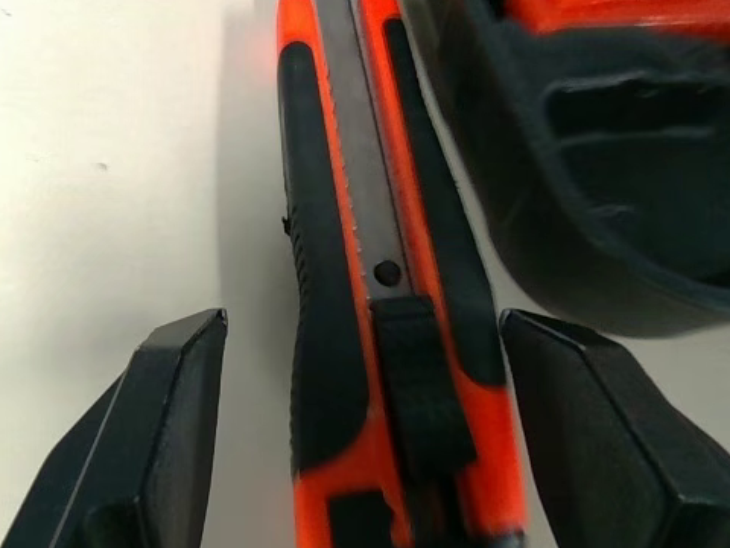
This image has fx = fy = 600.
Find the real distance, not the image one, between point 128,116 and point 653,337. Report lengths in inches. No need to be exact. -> 5
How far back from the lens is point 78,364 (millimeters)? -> 105
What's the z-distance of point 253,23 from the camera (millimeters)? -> 143
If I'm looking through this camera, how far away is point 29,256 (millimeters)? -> 112
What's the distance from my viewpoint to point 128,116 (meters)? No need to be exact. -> 0.13
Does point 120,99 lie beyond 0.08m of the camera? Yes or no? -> Yes.
